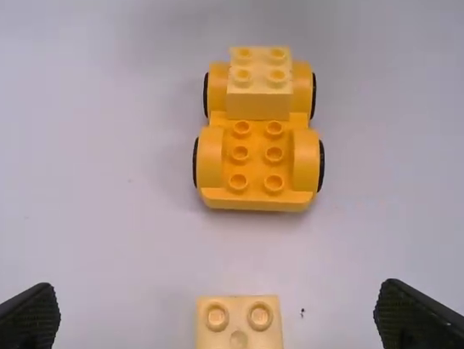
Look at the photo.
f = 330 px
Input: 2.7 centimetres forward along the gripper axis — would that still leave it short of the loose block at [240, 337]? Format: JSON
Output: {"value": false}
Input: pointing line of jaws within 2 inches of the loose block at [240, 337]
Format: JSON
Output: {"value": true}
